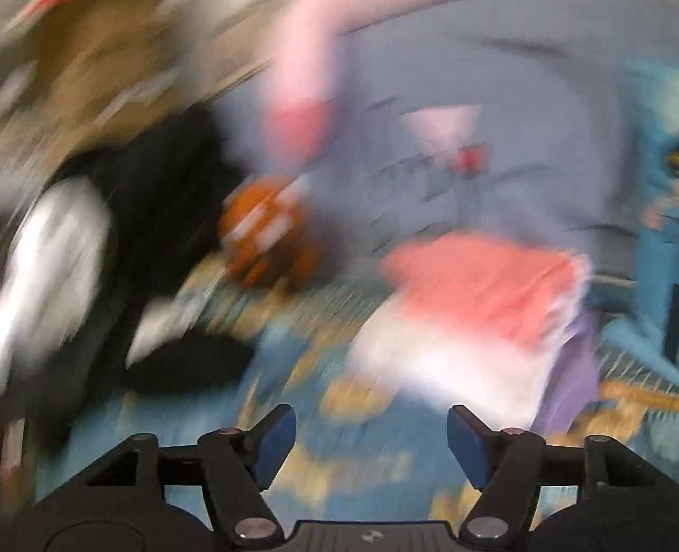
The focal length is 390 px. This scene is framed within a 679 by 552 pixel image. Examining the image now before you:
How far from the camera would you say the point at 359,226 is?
0.735 meters

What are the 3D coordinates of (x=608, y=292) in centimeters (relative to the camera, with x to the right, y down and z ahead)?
(33.8, 1.2, 41.1)

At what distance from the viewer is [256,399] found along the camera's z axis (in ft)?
1.817

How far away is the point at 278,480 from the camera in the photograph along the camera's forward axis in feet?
1.153

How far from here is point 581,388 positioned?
299 millimetres

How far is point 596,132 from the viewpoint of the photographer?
397mm

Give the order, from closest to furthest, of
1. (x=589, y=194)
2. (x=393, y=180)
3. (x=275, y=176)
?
(x=589, y=194), (x=393, y=180), (x=275, y=176)

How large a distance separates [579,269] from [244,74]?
92.5 cm

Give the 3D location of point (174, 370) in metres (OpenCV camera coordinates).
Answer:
(-0.267, 0.145, 0.578)

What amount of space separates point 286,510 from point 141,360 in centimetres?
42.7

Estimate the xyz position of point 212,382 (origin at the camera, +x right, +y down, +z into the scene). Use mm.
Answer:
(-190, 152, 546)

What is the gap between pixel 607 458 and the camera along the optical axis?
0.066 m

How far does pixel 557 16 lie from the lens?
37.4 centimetres

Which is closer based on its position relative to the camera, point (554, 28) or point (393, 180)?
point (554, 28)

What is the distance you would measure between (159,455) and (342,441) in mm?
328

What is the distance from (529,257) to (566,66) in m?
0.279

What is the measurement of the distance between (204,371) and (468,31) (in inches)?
25.41

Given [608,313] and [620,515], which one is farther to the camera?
[608,313]

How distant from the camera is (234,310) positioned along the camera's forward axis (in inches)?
28.24

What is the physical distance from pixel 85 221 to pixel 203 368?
47.0 cm

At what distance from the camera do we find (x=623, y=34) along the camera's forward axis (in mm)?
322

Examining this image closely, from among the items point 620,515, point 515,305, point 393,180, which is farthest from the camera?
point 393,180

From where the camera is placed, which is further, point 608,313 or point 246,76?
point 246,76
